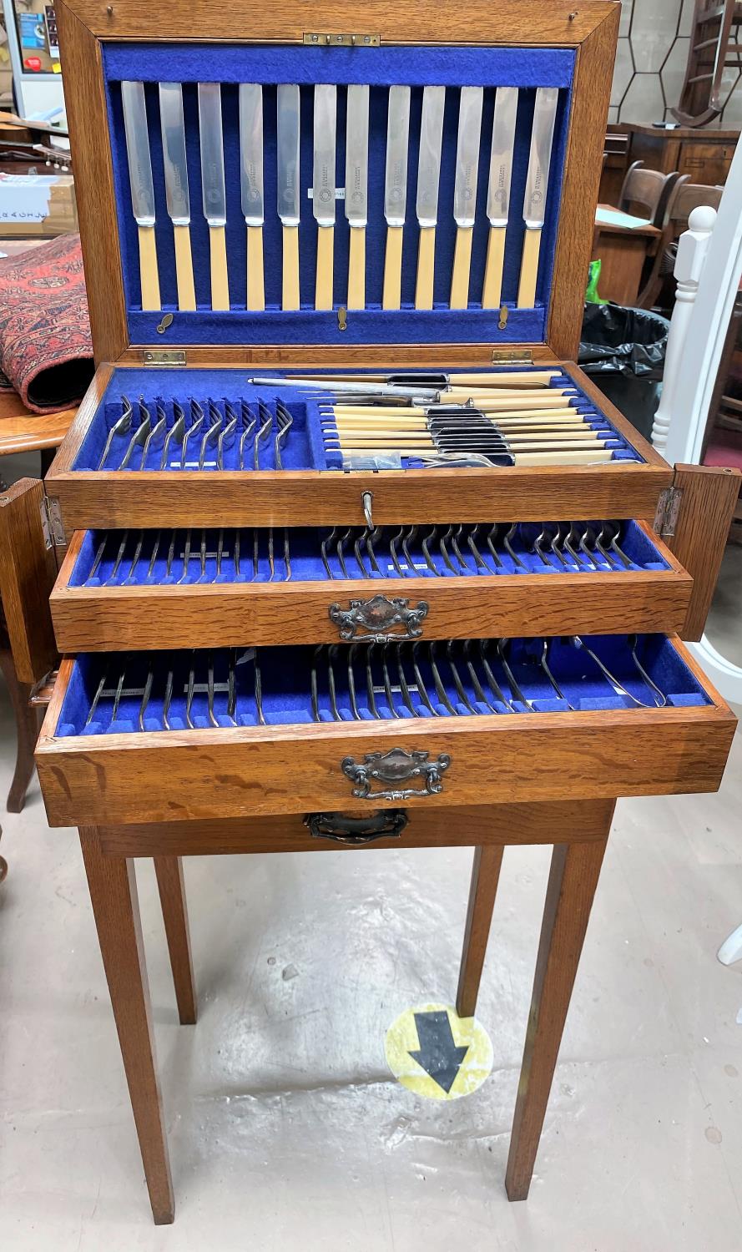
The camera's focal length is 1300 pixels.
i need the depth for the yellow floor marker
1.85m
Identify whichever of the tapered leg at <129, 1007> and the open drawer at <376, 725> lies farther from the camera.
The tapered leg
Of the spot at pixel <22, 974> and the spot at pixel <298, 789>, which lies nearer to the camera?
The spot at pixel <298, 789>
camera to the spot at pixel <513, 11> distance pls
1.44m
